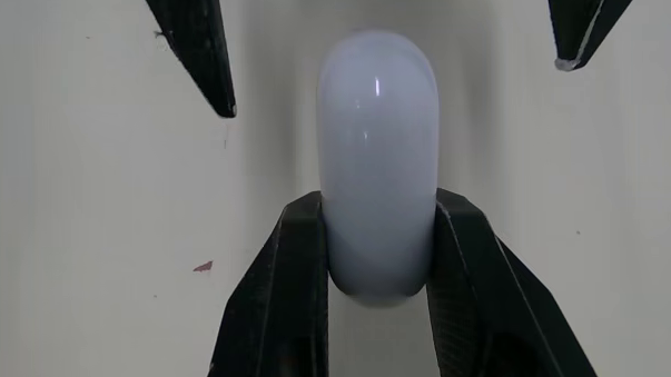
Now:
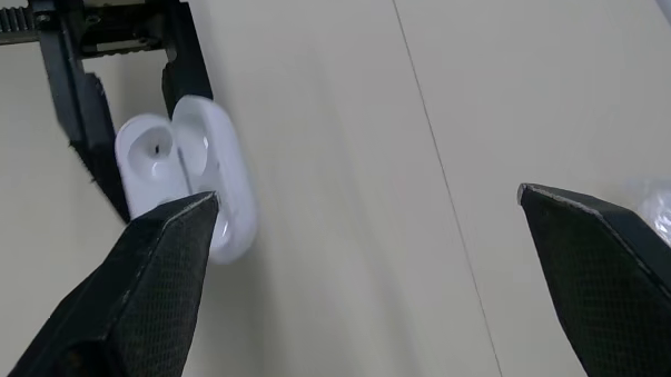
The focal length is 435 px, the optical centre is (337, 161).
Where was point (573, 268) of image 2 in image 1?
on the gripper
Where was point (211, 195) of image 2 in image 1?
on the gripper
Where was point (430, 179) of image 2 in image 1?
out of view
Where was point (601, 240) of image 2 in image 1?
on the gripper
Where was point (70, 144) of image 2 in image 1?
moved
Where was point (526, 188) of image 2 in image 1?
on the gripper
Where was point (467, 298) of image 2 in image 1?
out of view
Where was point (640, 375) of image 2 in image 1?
on the gripper
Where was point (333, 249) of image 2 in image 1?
[535, 173]
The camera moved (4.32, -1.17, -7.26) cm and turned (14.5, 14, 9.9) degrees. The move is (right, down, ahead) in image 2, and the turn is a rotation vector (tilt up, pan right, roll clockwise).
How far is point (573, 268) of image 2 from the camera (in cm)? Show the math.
Same point in image 1: it moves with the camera, so can't triangulate
Estimated depth ~ 8.0 cm
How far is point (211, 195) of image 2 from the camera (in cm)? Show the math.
Same point in image 1: it moves with the camera, so can't triangulate
Estimated depth ~ 9.9 cm
